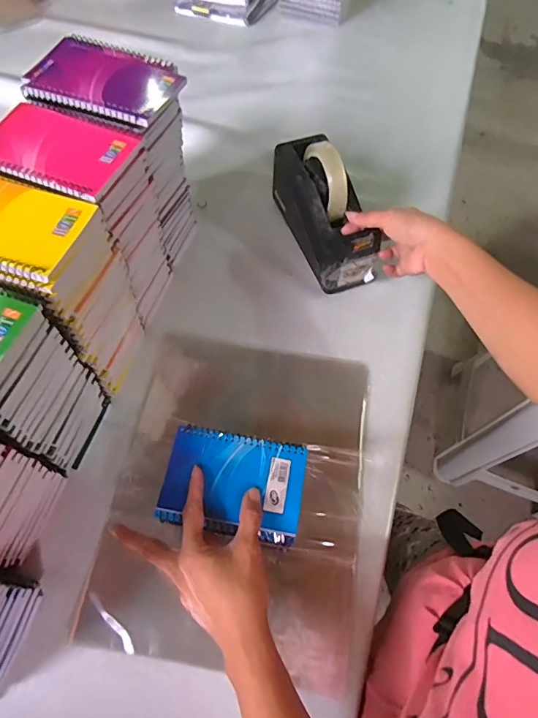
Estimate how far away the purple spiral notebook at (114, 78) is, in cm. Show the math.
Opposite edges: (38, 61), (176, 99)
Actual size ≈ 14.1 cm
Apparent size = √((176 − 38)² + (99 − 61)²) = 143 px
Focal length ≈ 440 px
Distance from the camera = focal length × actual size / apparent size = 440 × 14.1 / 143 = 43.4 cm
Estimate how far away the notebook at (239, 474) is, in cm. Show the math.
Opposite edges: (165, 471), (301, 499)
Actual size ≈ 13.3 cm
Apparent size = √((301 − 165)² + (499 − 471)²) = 139 px
Distance from the camera = focal length × actual size / apparent size = 440 × 13.3 / 139 = 42.1 cm
